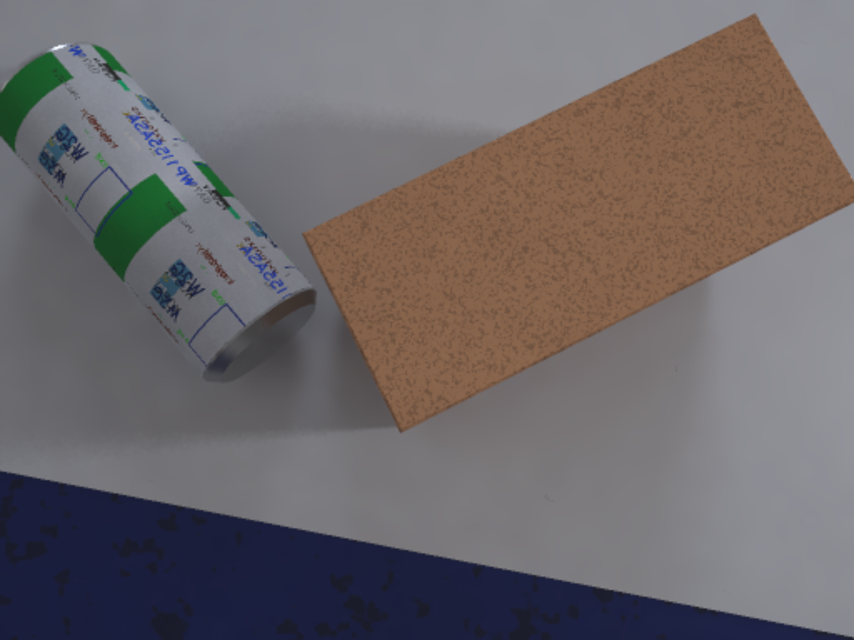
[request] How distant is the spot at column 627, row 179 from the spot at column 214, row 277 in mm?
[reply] 143
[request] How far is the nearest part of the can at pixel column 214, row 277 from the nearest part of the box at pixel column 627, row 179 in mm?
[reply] 8
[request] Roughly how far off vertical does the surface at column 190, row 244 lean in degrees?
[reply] 81
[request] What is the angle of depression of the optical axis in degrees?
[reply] 83
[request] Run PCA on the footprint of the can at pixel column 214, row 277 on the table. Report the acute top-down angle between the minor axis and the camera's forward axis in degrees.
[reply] 49
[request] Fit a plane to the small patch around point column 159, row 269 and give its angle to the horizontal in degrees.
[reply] 23
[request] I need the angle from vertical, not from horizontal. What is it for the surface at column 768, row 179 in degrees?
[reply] 90
